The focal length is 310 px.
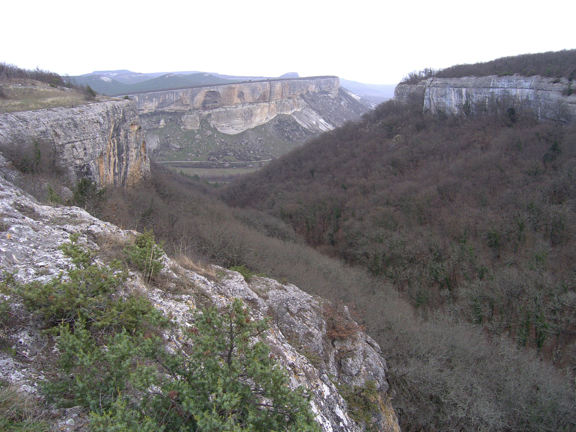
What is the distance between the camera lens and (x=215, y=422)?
9.76ft

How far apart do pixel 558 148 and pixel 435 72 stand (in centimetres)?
3921

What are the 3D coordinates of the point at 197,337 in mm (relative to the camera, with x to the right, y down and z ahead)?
(-1152, 1547, 3954)

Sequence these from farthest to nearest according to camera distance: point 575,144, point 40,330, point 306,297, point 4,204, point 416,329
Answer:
point 575,144 > point 416,329 > point 306,297 > point 4,204 > point 40,330

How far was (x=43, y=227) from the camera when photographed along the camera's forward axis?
6841 mm

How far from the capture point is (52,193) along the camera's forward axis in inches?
414

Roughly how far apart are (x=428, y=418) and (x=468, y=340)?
7.52 meters

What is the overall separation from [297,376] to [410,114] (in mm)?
64395

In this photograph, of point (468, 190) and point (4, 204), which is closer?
point (4, 204)

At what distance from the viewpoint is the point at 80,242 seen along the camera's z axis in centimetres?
672

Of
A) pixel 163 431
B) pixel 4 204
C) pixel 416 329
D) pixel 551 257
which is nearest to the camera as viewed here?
pixel 163 431

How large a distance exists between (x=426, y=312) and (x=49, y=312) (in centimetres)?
2528

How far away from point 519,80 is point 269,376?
5984 cm

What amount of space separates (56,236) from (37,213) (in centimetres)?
163

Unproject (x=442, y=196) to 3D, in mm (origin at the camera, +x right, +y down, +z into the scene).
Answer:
(18760, -2379, 37792)

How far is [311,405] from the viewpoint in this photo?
4.84 metres

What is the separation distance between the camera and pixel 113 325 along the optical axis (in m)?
4.40

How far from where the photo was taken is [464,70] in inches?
2356

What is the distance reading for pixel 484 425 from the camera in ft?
38.2

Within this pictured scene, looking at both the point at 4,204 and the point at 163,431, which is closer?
the point at 163,431

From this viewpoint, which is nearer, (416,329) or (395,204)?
(416,329)

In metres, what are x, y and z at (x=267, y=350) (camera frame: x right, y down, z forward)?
(-0.26, 1.74, 4.02)

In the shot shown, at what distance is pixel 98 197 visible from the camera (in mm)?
15612
